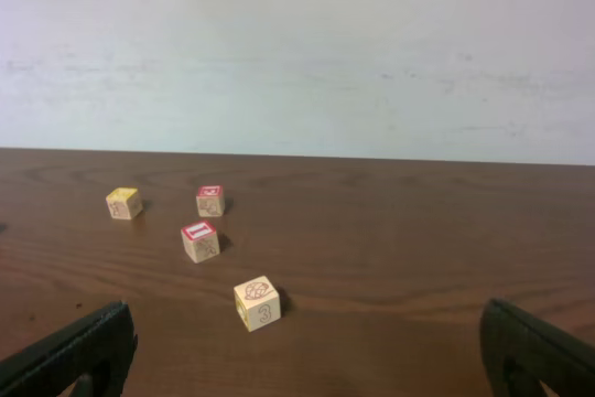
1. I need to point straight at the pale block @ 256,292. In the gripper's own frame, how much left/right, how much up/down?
Left 3.9 cm / down 12.9 cm.
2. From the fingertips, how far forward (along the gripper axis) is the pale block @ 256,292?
Approximately 17.1 cm.
